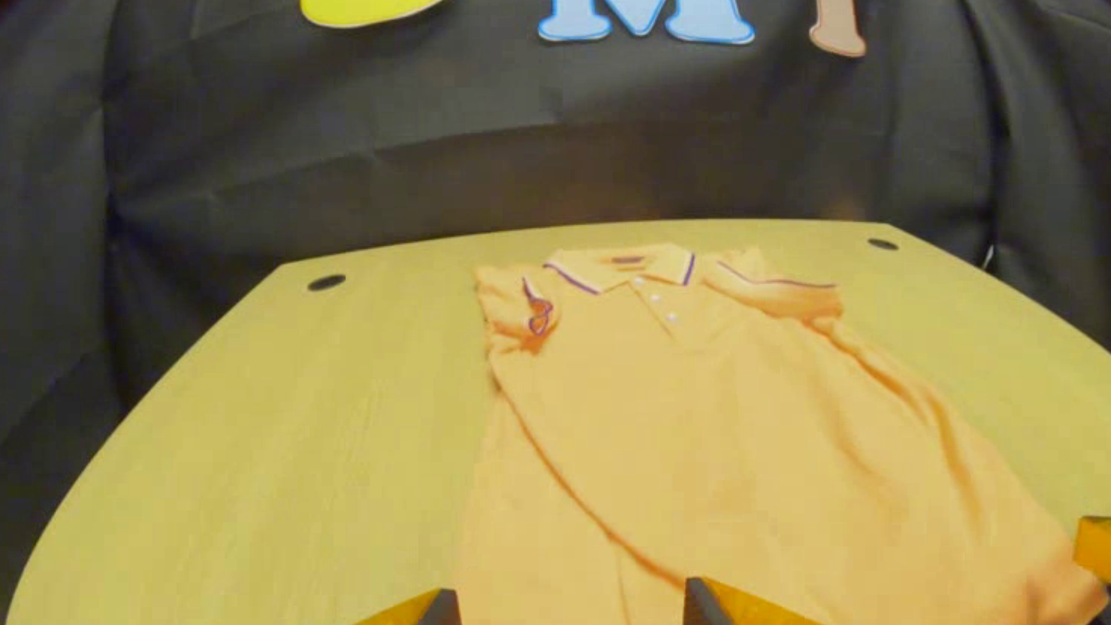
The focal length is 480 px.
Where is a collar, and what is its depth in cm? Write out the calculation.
Position in the image: (600, 269)
Edges: (559, 273), (693, 263)
Span in the image = √((693 - 559)² + (273 - 263)²) = 134 px
Actual span ≈ 16.7 cm
Depth = focal length · actual span / span in the image = 480 · 16.7 / 134 = 59.8 cm
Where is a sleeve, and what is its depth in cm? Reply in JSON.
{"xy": [740, 272], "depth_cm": 51.5}
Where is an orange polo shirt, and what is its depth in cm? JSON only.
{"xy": [720, 446], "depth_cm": 30.0}
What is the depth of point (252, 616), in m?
0.196
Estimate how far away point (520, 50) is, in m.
0.617
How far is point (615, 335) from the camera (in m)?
0.438
